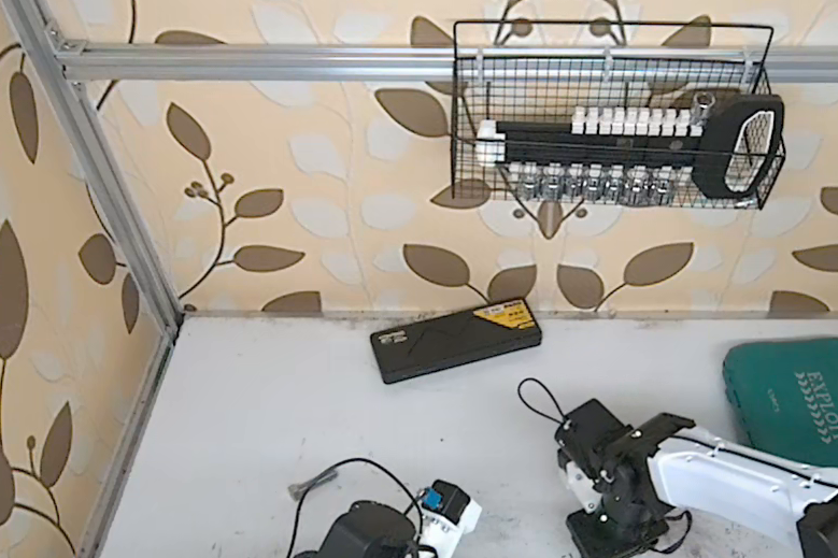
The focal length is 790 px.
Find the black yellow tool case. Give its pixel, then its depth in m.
(431, 344), 1.170 m
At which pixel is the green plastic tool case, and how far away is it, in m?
(819, 400), 1.058 m
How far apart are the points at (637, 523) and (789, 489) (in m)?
0.251
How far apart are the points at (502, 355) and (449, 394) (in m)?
0.099
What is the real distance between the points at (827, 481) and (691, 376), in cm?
56.9
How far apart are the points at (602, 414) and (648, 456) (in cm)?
12.3
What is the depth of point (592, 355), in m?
1.175
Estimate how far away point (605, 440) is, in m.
0.804
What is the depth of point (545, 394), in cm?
82.7
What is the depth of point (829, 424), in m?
1.035
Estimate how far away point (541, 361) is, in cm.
118.5
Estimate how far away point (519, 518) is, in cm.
101.0
